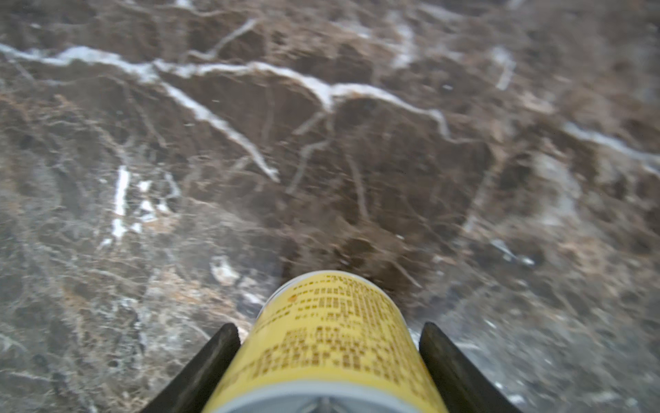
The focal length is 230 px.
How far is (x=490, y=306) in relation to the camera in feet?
0.361

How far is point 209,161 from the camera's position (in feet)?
0.408

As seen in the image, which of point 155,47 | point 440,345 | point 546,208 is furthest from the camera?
point 155,47

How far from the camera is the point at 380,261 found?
0.379ft

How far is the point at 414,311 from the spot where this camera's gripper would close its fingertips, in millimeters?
49

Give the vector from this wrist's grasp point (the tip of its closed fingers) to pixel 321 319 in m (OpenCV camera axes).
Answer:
(-0.001, -0.020, -0.027)

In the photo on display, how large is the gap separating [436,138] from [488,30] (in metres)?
0.049

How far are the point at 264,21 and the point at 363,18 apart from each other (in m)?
0.050

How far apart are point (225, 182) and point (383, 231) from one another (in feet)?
0.282

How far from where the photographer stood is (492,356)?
11.1 centimetres

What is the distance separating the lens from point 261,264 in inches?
4.86

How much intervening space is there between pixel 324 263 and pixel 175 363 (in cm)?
10.4

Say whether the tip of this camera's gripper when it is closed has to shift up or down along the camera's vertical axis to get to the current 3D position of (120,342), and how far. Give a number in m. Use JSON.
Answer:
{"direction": "down", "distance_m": 0.025}

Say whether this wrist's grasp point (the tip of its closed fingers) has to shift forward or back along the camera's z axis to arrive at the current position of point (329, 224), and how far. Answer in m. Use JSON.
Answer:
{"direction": "forward", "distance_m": 0.024}

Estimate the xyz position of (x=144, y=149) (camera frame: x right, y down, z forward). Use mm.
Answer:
(-102, -29, 129)

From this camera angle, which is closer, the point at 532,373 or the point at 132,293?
the point at 532,373

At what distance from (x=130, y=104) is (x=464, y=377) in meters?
0.190

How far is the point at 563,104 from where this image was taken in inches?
4.02

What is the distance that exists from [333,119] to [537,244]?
110 millimetres

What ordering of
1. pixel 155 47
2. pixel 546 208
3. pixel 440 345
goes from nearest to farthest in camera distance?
pixel 440 345 < pixel 546 208 < pixel 155 47

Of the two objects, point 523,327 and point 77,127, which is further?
point 77,127

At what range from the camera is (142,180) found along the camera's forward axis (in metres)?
0.130

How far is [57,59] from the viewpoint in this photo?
5.24 inches

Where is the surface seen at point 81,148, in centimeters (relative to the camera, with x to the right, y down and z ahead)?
(-14.3, -3.1, 13.4)

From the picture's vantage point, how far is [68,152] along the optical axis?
135mm

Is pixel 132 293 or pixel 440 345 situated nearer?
pixel 440 345

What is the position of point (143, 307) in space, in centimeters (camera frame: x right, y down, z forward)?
(-10.7, 5.5, 13.4)
